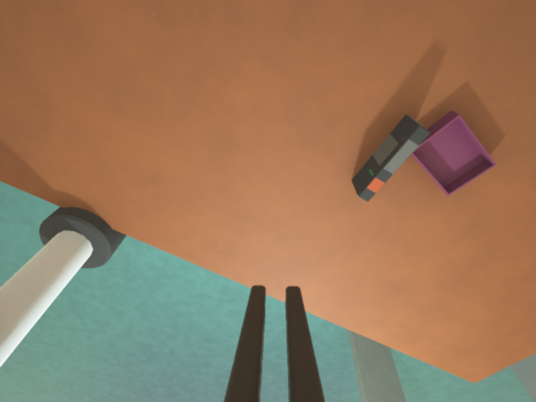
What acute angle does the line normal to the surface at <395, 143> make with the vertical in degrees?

90°

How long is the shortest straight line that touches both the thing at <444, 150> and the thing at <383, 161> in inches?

0.4 in

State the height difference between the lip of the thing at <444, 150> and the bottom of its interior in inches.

0.5 in

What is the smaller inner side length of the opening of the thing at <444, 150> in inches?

1.9 in

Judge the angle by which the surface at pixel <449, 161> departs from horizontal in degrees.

0°

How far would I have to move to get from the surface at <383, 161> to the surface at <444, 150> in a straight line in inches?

2.9 in

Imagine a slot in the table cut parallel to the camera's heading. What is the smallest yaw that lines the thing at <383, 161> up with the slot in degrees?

24°

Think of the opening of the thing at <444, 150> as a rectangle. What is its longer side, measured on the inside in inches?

2.7 in

